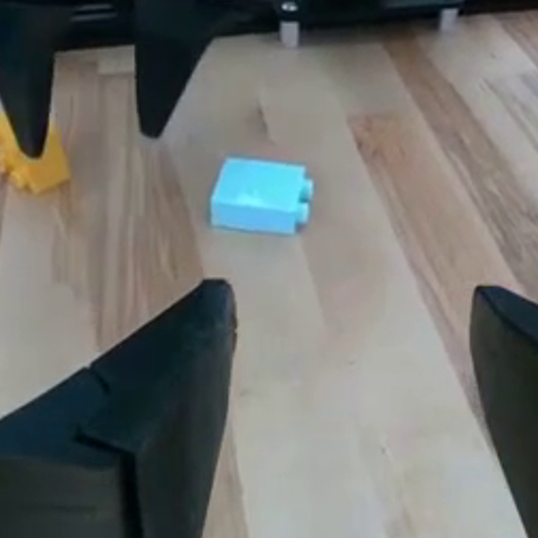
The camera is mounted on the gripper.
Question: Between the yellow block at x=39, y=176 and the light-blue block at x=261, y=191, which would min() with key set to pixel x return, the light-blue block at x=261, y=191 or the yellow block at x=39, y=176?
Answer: the yellow block

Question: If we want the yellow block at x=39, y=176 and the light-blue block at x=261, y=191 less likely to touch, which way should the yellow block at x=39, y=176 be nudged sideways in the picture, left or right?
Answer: left

